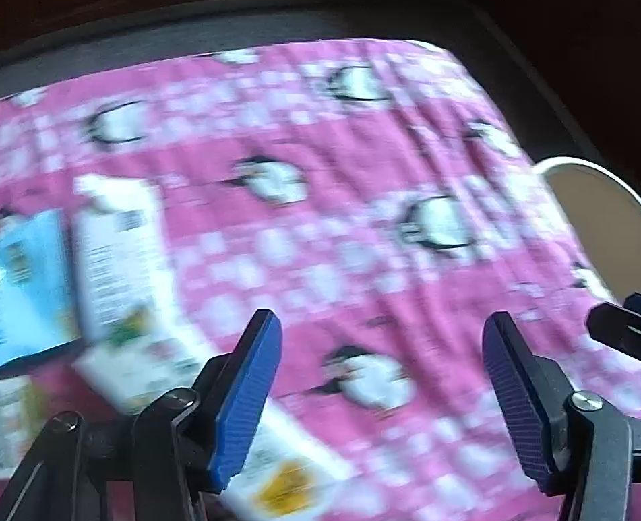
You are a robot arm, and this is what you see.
Q: How far away does the tablecloth at pixel column 360, row 158 sit from the point where this was shot (cm)?
A: 28.3 cm
Q: Which is farther out, the spot at pixel column 416, row 135 or the spot at pixel column 464, row 432?
A: the spot at pixel column 416, row 135
Q: Quick one: depth of the white carton at pixel column 117, row 258 (cm)?
A: 20.9 cm
